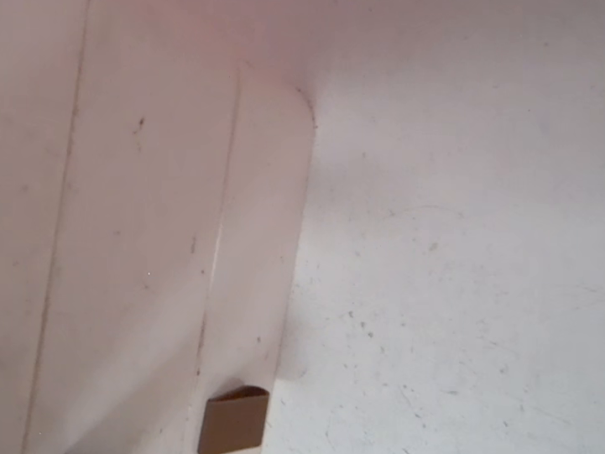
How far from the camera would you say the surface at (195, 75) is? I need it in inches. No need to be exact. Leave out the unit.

6

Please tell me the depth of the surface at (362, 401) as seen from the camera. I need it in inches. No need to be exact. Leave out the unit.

10

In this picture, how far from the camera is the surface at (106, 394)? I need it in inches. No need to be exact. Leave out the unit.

6

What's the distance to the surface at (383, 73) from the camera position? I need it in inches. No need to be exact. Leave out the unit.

10

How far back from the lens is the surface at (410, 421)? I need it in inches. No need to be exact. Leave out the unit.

10

